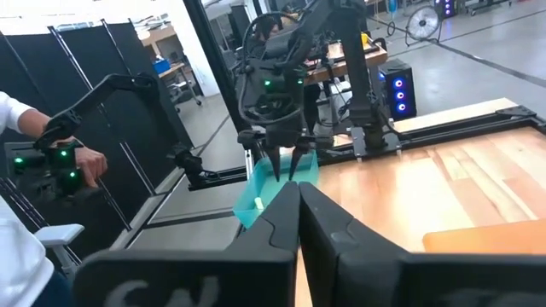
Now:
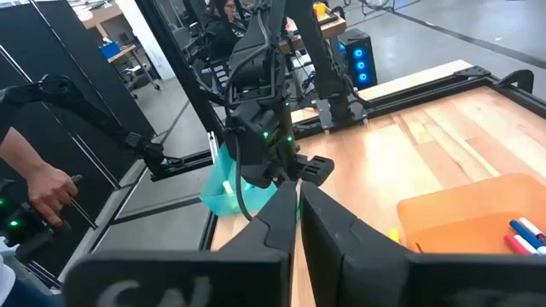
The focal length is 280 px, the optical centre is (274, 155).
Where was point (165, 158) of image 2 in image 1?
[202, 170]
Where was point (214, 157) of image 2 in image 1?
[249, 174]
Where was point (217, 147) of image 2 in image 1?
[253, 165]
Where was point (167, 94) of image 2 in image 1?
[207, 110]
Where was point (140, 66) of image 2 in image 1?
[186, 82]
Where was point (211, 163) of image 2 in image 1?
[245, 179]
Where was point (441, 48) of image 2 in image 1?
[488, 83]
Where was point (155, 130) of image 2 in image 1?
[193, 143]
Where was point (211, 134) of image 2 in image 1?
[248, 152]
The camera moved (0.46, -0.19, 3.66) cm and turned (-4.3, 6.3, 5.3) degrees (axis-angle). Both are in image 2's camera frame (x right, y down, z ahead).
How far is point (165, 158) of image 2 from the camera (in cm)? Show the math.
In image 1: (202, 170)
Lens distortion: small
With the camera's turn undone = (202, 170) rotated by (4.3, -6.3, -5.3) degrees = (169, 157)
Disparity in x = 169 − 165 = 4 px, too small to triangulate
Estimated depth ≈ 92.6 cm
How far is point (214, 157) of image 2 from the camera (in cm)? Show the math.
In image 1: (249, 174)
Lens distortion: small
With the camera's turn undone = (249, 174) rotated by (4.3, -6.3, -5.3) degrees = (219, 157)
Disparity in x = 219 − 214 = 5 px, too small to triangulate
Estimated depth ≈ 79.5 cm
